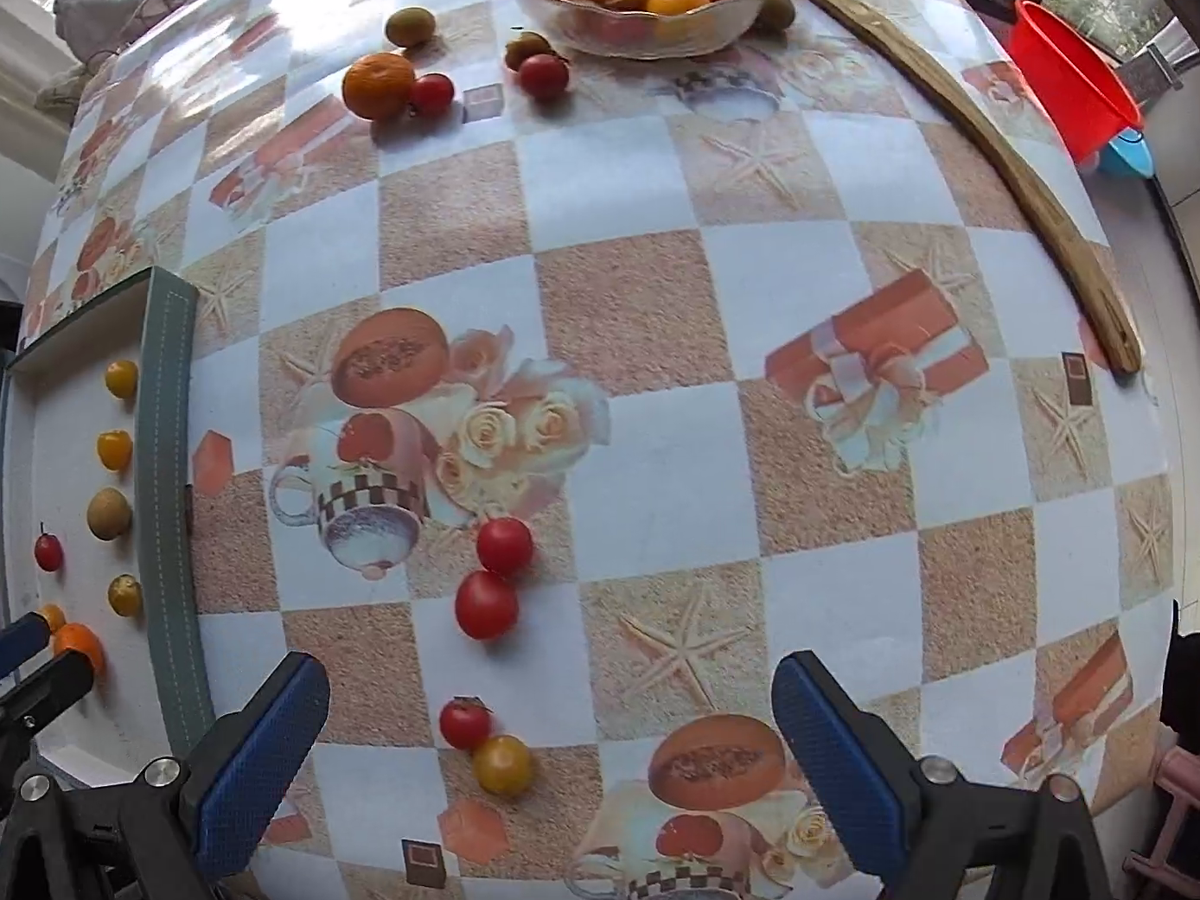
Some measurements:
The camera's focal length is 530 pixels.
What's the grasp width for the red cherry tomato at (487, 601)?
2.2 centimetres
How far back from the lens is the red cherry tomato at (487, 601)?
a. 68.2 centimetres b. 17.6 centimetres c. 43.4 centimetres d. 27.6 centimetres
b. 17.6 centimetres
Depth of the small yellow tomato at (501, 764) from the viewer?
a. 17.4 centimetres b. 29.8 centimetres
a. 17.4 centimetres
